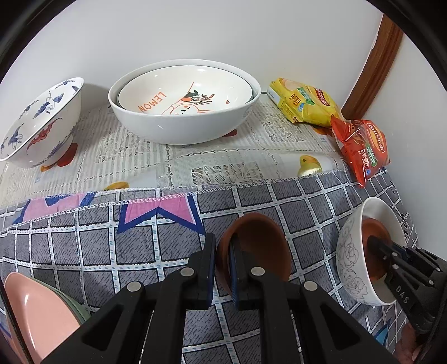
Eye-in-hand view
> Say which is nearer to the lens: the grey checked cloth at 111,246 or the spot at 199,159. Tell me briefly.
The grey checked cloth at 111,246 is nearer the lens.
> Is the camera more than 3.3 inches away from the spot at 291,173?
Yes.
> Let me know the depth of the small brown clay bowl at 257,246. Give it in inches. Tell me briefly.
Looks like 5 inches.
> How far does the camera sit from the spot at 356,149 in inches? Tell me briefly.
Roughly 8 inches from the viewpoint.
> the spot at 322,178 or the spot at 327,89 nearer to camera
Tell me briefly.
The spot at 322,178 is nearer.
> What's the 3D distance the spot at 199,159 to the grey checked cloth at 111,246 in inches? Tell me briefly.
Close to 5 inches.
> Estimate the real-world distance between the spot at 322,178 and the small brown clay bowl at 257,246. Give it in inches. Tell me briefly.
About 6 inches.
